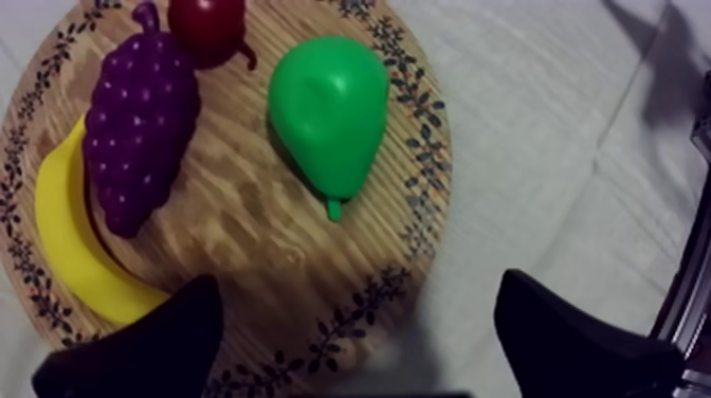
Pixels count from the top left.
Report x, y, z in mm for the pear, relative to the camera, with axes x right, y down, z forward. (-13, -45, 197)
